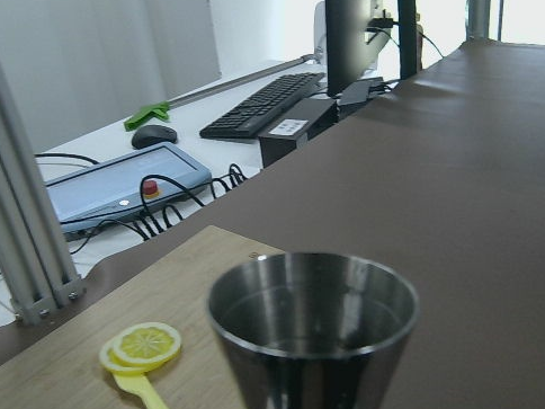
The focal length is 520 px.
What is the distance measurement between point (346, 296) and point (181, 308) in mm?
350

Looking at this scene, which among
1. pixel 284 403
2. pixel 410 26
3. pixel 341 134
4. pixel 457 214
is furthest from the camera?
pixel 410 26

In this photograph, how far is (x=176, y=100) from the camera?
3.797ft

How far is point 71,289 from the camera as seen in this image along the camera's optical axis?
1.620 feet

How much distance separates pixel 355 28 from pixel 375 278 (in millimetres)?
893

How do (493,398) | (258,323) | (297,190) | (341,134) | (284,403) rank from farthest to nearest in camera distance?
1. (341,134)
2. (297,190)
3. (493,398)
4. (258,323)
5. (284,403)

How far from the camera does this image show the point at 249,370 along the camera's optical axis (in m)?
0.109

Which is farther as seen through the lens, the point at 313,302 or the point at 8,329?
the point at 8,329

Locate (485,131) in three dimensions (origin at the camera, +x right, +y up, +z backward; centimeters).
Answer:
(30.0, 10.3, -73.7)

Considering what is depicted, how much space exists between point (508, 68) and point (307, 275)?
0.931m

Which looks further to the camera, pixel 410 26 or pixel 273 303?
pixel 410 26

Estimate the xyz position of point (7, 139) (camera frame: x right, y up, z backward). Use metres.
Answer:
(-0.218, 0.054, -0.427)

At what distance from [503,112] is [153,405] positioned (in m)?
0.654

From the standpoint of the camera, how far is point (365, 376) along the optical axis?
105 mm

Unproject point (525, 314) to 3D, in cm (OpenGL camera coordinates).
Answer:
(21.2, -9.3, -44.3)

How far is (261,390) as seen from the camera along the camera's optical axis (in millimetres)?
109

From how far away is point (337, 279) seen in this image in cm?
14.2

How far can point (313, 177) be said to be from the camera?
26.71 inches

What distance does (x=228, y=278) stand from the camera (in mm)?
131

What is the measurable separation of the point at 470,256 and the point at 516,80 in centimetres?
49.8

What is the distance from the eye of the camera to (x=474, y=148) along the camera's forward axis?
699 millimetres

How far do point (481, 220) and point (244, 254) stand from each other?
25.5 cm
